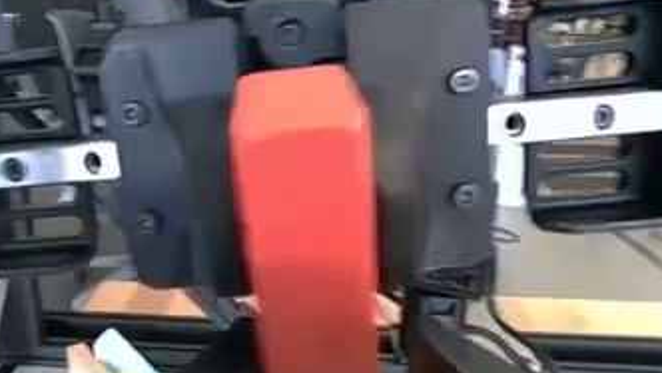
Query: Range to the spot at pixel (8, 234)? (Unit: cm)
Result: 16.1 centimetres
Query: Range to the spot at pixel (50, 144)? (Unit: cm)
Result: 15.1 centimetres
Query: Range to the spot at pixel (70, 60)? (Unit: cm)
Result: 15.0 centimetres
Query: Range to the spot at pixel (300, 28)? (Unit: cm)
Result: 13.7 centimetres
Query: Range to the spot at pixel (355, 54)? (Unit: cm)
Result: 13.1 centimetres
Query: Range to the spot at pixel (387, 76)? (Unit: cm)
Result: 13.2 centimetres
